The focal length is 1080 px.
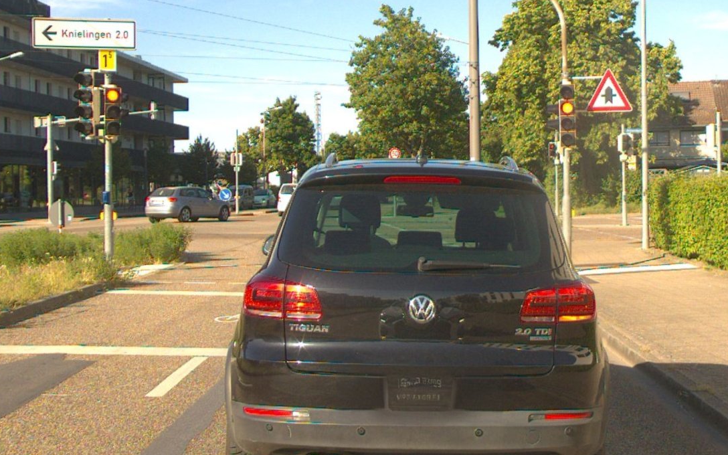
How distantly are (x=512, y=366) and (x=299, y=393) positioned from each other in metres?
0.95

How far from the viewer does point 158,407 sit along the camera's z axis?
25.3 feet

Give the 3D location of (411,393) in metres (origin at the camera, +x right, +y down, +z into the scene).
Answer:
(0.21, 0.67, 4.61)

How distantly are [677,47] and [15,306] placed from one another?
43160 mm

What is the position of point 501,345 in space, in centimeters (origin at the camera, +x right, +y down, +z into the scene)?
(59, 48, 465)

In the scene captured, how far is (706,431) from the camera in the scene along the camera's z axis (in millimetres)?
7082

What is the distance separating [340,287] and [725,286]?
460 inches

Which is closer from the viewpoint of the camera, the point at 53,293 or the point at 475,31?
the point at 53,293

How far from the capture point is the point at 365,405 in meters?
4.85

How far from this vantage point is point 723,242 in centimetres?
1790

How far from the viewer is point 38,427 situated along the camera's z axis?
713 centimetres

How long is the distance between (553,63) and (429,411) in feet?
150

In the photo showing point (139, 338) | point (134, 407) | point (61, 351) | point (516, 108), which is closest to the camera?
point (134, 407)

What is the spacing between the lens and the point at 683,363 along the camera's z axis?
8908 mm

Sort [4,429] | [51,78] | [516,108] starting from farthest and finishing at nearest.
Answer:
[51,78] → [516,108] → [4,429]

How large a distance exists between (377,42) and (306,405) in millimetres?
65010

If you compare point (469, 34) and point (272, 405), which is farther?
point (469, 34)

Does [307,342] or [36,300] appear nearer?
[307,342]

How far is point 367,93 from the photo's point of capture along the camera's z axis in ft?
227

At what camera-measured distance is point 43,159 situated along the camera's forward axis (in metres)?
75.4

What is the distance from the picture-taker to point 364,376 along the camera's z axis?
15.3 feet

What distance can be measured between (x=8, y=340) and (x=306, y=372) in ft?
22.8

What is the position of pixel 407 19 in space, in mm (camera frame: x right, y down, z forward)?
(2733, -12638, 68436)
